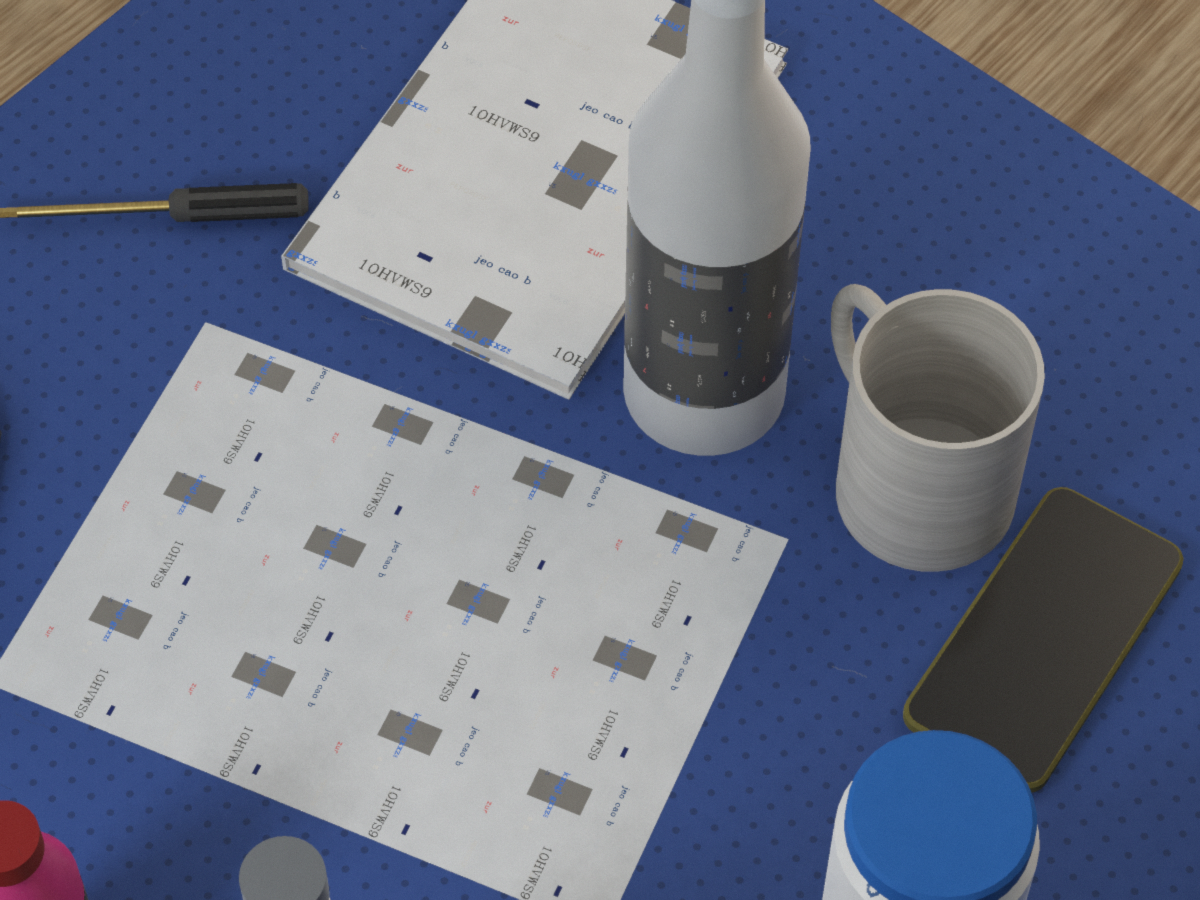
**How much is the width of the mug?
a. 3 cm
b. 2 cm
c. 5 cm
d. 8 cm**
d.

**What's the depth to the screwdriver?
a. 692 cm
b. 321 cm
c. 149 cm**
c.

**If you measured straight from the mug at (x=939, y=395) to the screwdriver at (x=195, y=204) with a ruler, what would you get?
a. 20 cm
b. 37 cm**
b.

